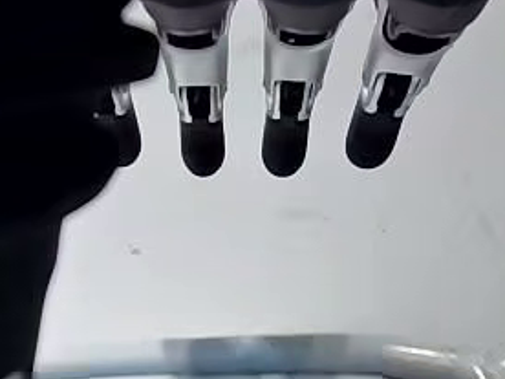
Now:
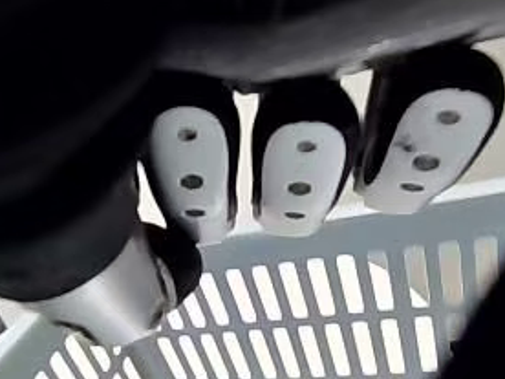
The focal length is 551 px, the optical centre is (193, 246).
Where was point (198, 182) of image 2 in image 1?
moved
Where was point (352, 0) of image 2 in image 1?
moved
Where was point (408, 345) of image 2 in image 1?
out of view
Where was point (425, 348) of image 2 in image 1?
out of view
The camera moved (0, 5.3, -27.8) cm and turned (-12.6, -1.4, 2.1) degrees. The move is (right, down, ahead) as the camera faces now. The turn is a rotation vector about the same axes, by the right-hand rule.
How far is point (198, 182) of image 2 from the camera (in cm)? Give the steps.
Match in image 1: it moved, so can't triangulate
Depth by eye ≈ 9.3 cm
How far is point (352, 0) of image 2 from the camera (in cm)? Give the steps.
Match in image 1: it moved, so can't triangulate
Depth by eye ≈ 5.9 cm
